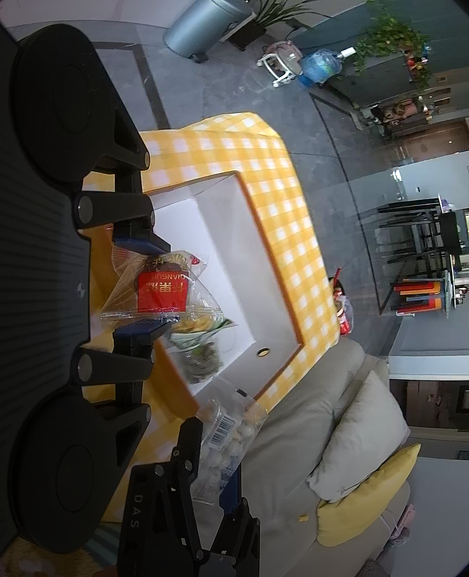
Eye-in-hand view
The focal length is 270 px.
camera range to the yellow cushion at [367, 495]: 590 mm
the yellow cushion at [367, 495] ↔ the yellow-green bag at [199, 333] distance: 827 mm
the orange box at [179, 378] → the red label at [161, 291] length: 168 mm
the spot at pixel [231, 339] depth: 469 mm
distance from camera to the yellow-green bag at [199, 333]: 335 mm
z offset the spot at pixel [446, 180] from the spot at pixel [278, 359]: 2573 mm
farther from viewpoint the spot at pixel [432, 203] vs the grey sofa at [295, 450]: the spot at pixel [432, 203]
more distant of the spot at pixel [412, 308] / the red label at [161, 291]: the spot at pixel [412, 308]
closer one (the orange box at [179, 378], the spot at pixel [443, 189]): the orange box at [179, 378]
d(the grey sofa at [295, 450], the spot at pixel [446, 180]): 4633 mm
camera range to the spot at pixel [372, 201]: 2388 mm
